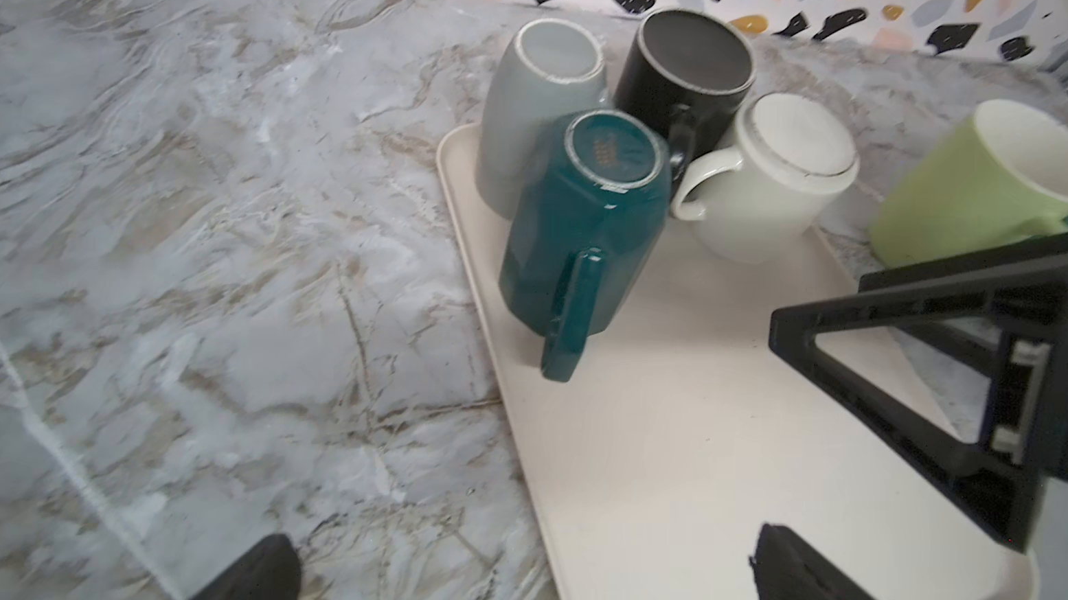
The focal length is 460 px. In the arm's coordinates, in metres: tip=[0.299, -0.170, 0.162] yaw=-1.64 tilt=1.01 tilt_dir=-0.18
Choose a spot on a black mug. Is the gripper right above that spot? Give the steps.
Black mug: pixel (684, 71)
Spot straight below the gripper: (478, 570)
Offset right in the picture ≈ 0.101 m
Offset up in the picture ≈ 0.238 m
Picture right, in the arm's axes = (cos(yaw), sin(yaw)) = (cos(-1.64), sin(-1.64)) = (-0.069, -0.998)
Picture up, in the arm's axes = (-sin(yaw), cos(yaw)) = (0.998, -0.069)
Move = offset right * picture right + offset up * picture up = 0.101 * (-0.069, -0.998) + 0.238 * (0.998, -0.069) = (0.231, -0.117) m
Target = tip + move = (0.299, -0.170) + (0.231, -0.117) = (0.530, -0.287) m
Distance to move = sqrt(0.231^2 + (-0.117)^2) = 0.259 m
Lined up (within 0.02 m)? 0.259 >= 0.02, so no
